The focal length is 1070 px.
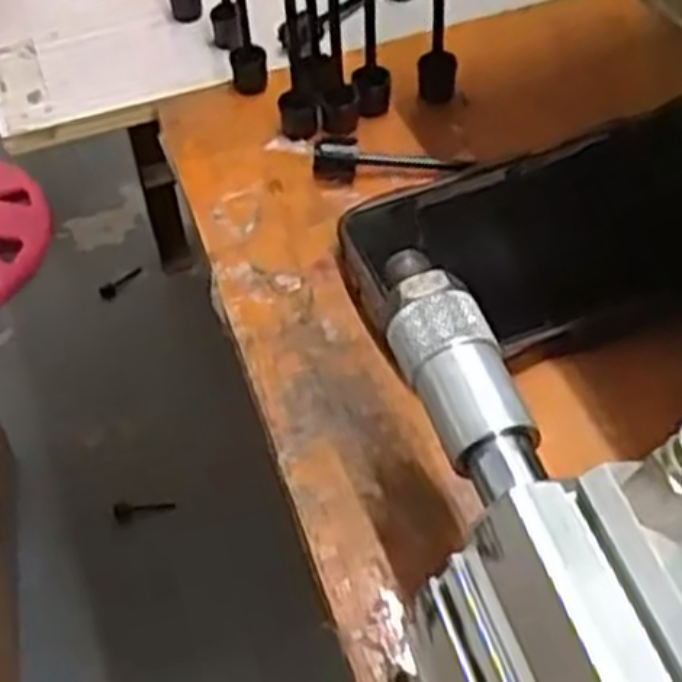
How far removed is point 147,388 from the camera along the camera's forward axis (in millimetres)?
1266

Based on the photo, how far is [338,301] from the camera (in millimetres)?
366

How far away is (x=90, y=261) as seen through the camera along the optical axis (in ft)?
4.362

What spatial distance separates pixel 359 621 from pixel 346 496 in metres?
0.038

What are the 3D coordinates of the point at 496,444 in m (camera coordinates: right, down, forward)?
(0.035, 0.023, 0.247)

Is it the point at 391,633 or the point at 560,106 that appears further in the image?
the point at 560,106

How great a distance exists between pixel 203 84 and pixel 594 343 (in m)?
0.202

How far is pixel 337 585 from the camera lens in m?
0.302

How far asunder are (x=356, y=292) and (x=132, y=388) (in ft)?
3.103

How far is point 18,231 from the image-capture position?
4.399 feet

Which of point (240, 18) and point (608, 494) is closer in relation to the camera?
point (608, 494)

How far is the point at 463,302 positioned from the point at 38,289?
1121mm

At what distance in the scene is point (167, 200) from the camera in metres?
1.241

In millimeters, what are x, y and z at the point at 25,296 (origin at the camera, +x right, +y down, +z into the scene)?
(-391, -55, 1297)

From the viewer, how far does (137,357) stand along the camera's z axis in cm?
127.6

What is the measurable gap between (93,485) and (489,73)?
890mm

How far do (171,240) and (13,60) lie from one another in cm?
84.2

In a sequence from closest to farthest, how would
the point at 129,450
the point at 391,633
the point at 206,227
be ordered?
1. the point at 391,633
2. the point at 206,227
3. the point at 129,450

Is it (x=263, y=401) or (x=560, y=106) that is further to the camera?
(x=560, y=106)

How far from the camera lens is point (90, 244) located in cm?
134.9

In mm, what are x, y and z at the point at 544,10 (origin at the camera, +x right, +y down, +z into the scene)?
(86, -140, 452)

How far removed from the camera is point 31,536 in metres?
1.169

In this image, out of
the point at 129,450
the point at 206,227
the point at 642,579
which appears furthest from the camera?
the point at 129,450
